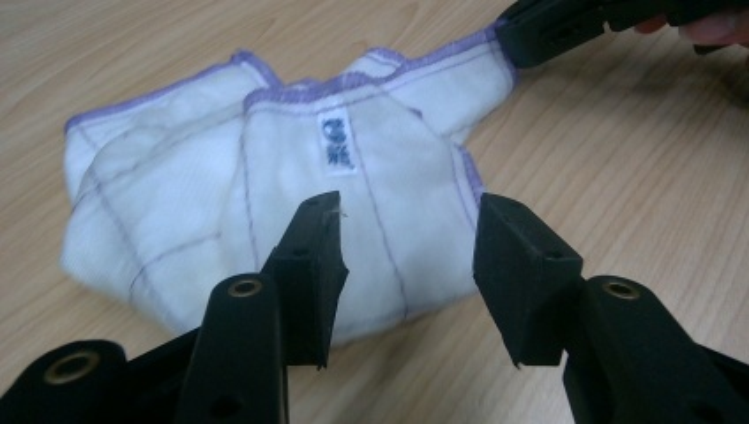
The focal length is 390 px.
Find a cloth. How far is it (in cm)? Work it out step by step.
Location: (198, 161)
Endpoints: (70, 219), (480, 179)
Apparent size = √((480 - 70)² + (219 - 179)²) = 412 px
True size ≈ 15.9 cm
Distance from the camera = focal length × true size / apparent size = 390 × 15.9 / 412 = 15.1 cm
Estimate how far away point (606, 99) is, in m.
0.193
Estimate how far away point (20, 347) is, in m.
0.145
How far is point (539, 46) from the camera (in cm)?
17.3
